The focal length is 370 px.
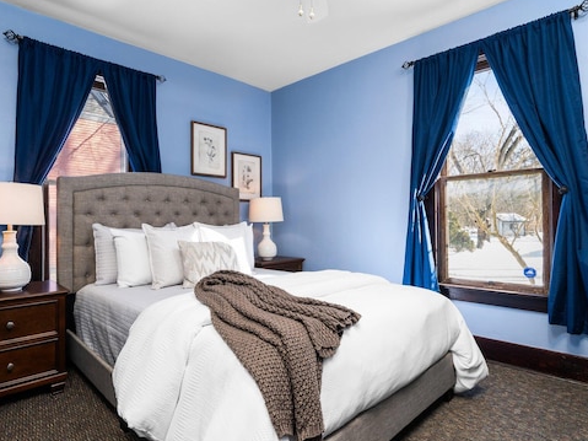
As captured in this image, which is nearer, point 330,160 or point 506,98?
point 506,98

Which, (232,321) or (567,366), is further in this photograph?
(567,366)

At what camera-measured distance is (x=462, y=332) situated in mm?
2301

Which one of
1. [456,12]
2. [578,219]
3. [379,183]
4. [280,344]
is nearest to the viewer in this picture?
[280,344]

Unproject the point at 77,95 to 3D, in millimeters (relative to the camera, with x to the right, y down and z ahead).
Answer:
(-1735, -1003, 2789)

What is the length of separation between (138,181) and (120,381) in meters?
1.96

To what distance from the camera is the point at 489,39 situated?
2.94 meters

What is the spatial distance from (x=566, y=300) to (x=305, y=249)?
2341 mm

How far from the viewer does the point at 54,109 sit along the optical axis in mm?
2668

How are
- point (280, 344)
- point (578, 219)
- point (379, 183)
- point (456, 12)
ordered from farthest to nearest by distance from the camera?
point (379, 183)
point (456, 12)
point (578, 219)
point (280, 344)

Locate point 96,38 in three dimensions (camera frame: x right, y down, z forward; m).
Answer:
(-1.70, -1.55, 2.99)

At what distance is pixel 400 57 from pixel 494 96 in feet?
2.91

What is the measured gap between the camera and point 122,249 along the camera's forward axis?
8.26 ft

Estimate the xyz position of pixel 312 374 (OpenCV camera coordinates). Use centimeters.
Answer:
(6, 53, 127)

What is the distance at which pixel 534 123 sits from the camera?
2.72 metres

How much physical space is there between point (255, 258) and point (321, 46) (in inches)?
88.2

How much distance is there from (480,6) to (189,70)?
261 centimetres

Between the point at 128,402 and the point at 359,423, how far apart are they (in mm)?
944

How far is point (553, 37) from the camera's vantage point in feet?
8.76

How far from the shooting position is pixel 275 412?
1.14 meters

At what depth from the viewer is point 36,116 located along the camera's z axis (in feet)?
8.47

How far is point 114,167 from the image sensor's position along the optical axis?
10.4 feet

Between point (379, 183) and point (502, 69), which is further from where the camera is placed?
point (379, 183)
